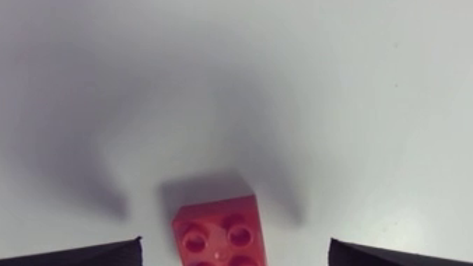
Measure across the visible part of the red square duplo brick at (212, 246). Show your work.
Physical size: about 3.0 cm
Opposite edges: (179, 252), (262, 239)
Apparent size = sqrt((262 - 179)^2 + (252 - 239)^2) = 84 px
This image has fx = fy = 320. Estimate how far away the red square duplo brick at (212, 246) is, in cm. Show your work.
Distance = focal length * physical size / apparent size = 320 * 3.0 / 84 = 11.4 cm
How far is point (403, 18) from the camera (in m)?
0.12
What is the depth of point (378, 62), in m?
0.12
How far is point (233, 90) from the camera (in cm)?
12.1
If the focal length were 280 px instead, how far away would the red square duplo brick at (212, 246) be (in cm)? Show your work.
Distance = focal length * physical size / apparent size = 280 * 3.0 / 84 = 10.0 cm
